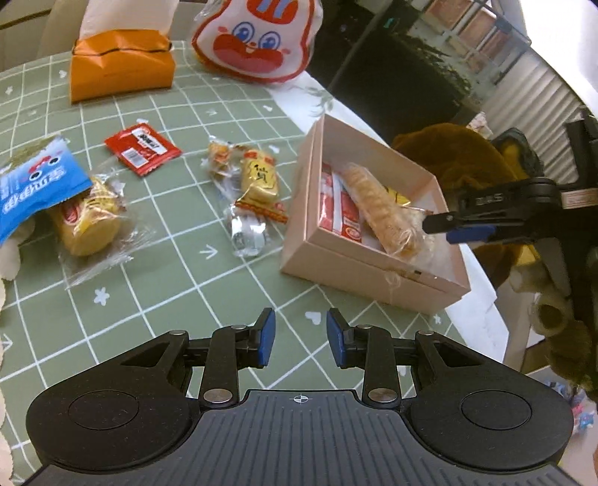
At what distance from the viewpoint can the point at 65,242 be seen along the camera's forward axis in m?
0.158

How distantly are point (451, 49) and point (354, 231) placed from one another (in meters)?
2.197

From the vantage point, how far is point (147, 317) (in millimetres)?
183

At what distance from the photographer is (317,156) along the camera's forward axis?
0.272 meters

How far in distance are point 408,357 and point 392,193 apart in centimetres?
34.1

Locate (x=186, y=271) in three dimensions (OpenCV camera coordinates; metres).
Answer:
(-0.094, 0.019, 0.218)

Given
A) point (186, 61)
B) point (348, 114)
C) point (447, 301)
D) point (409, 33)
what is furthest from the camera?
point (409, 33)

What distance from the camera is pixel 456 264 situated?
29.9cm

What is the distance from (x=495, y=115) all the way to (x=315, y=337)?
4.907 m

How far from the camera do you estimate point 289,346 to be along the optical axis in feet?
0.730

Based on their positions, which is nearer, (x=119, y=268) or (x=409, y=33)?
(x=119, y=268)

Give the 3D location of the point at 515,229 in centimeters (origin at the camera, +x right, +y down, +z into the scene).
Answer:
(16.7, -1.4, 16.8)

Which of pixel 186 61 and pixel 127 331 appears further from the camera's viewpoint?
pixel 186 61

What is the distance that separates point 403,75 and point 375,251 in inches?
82.64

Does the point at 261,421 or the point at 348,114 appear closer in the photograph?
the point at 261,421

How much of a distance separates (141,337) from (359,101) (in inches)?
94.18

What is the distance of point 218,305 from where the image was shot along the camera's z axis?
8.46 inches

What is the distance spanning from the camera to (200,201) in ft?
0.853

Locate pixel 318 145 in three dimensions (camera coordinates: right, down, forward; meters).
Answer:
(0.020, -0.107, 0.282)

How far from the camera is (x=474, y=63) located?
4.647ft

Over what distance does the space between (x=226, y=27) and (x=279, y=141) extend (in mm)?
229

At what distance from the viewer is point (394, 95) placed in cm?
183.3

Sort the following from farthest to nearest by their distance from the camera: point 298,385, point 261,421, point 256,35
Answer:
1. point 256,35
2. point 298,385
3. point 261,421
